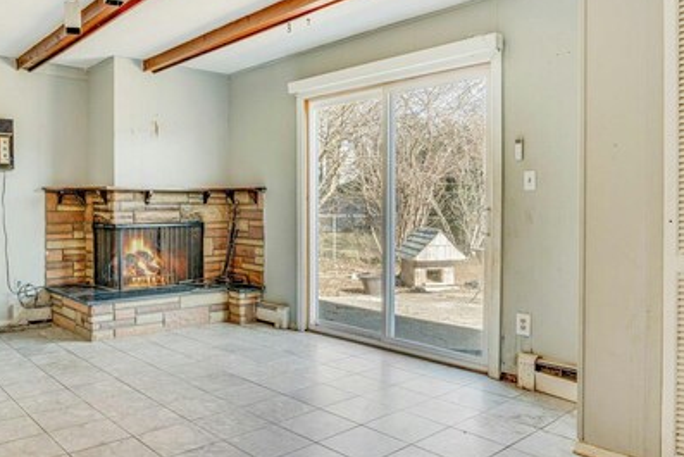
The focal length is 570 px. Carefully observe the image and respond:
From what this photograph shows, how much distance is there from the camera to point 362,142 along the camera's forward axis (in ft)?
16.2

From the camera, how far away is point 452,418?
10.6 ft

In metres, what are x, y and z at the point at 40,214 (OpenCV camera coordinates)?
(-2.97, -0.14, 5.41)

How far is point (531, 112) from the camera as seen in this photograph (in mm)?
3746

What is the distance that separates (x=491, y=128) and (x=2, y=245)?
4.47 metres

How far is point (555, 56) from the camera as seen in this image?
363 centimetres

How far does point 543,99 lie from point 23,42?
4211 millimetres

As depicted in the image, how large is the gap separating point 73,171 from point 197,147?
1.28 m

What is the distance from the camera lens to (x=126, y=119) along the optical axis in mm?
5277

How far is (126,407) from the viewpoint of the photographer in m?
3.26

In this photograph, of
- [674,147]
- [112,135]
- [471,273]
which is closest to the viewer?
[674,147]

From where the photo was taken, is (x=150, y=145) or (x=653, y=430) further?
(x=150, y=145)

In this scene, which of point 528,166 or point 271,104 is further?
point 271,104

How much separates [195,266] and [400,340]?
2.35 m

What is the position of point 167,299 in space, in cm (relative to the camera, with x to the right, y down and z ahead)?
(-161, 65, 519)

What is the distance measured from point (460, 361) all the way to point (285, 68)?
3.09 meters

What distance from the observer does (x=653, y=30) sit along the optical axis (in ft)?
8.45

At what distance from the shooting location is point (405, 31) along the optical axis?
4394mm

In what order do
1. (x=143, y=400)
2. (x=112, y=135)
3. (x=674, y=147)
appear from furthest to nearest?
(x=112, y=135)
(x=143, y=400)
(x=674, y=147)

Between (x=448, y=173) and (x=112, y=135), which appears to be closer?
(x=448, y=173)

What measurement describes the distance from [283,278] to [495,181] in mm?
2384

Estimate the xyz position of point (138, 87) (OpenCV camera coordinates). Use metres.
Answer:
(-1.98, -1.37, 5.37)

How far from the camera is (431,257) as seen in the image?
176 inches
